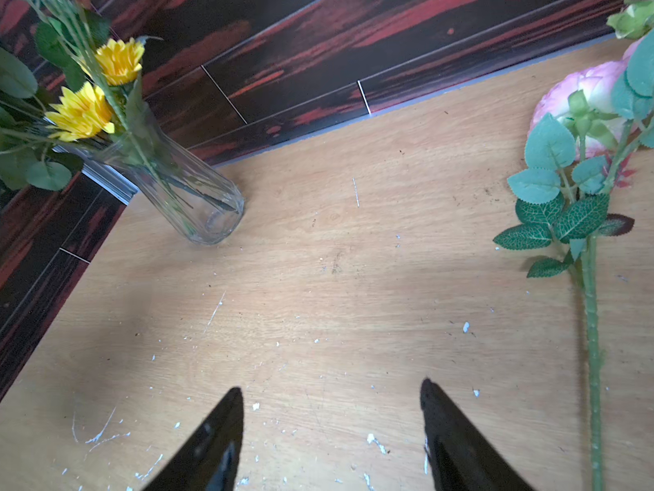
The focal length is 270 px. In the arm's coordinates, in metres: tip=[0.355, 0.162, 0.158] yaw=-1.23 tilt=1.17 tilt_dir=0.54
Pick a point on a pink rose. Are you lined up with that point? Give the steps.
Pink rose: at (595, 80)
Spot straight below the gripper: (413, 439)
Error right in the image ≈ 0.202 m
Error up in the image ≈ 0.223 m
Image right, in the arm's axes = (cos(yaw), sin(yaw)) = (cos(-1.23), sin(-1.23)) = (0.334, -0.942)
Image up, in the arm's axes = (-sin(yaw), cos(yaw)) = (0.942, 0.334)
Move = error right × image right + error up × image up = 0.202 × (0.334, -0.942) + 0.223 × (0.942, 0.334) = (0.278, -0.116) m
Target = tip + move = (0.355, 0.162) + (0.278, -0.116) = (0.633, 0.046) m
Distance to move = √(0.278² + (-0.116)²) = 0.301 m
Lined up (within 0.02 m)? 0.301 ≥ 0.02, so no
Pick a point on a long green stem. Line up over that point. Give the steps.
Long green stem: at (589, 254)
Spot straight below the gripper: (413, 439)
Error right in the image ≈ 0.153 m
Error up in the image ≈ 0.104 m
Image right, in the arm's axes = (cos(yaw), sin(yaw)) = (cos(-1.23), sin(-1.23)) = (0.334, -0.942)
Image up, in the arm's axes = (-sin(yaw), cos(yaw)) = (0.942, 0.334)
Move = error right × image right + error up × image up = 0.153 × (0.334, -0.942) + 0.104 × (0.942, 0.334) = (0.149, -0.109) m
Target = tip + move = (0.355, 0.162) + (0.149, -0.109) = (0.504, 0.053) m
Distance to move = √(0.149² + (-0.109)²) = 0.185 m
Lined up already (within 0.02 m)? 0.185 ≥ 0.02, so no
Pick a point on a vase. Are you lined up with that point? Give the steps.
Vase: at (197, 198)
Spot straight below the gripper: (413, 439)
Error right in the image ≈ -0.239 m
Error up in the image ≈ 0.264 m
Image right, in the arm's axes = (cos(yaw), sin(yaw)) = (cos(-1.23), sin(-1.23)) = (0.334, -0.942)
Image up, in the arm's axes = (-sin(yaw), cos(yaw)) = (0.942, 0.334)
Move = error right × image right + error up × image up = -0.239 × (0.334, -0.942) + 0.264 × (0.942, 0.334) = (0.169, 0.313) m
Target = tip + move = (0.355, 0.162) + (0.169, 0.313) = (0.524, 0.475) m
Distance to move = √(0.169² + 0.313²) = 0.356 m
Lined up (within 0.02 m)? 0.356 ≥ 0.02, so no
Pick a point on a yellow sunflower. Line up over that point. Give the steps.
Yellow sunflower: at (82, 116)
Spot straight below the gripper: (413, 439)
Error right in the image ≈ -0.254 m
Error up in the image ≈ 0.252 m
Image right, in the arm's axes = (cos(yaw), sin(yaw)) = (cos(-1.23), sin(-1.23)) = (0.334, -0.942)
Image up, in the arm's axes = (-sin(yaw), cos(yaw)) = (0.942, 0.334)
Move = error right × image right + error up × image up = -0.254 × (0.334, -0.942) + 0.252 × (0.942, 0.334) = (0.153, 0.323) m
Target = tip + move = (0.355, 0.162) + (0.153, 0.323) = (0.508, 0.485) m
Distance to move = √(0.153² + 0.323²) = 0.357 m
Lined up already (within 0.02 m)? 0.357 ≥ 0.02, so no
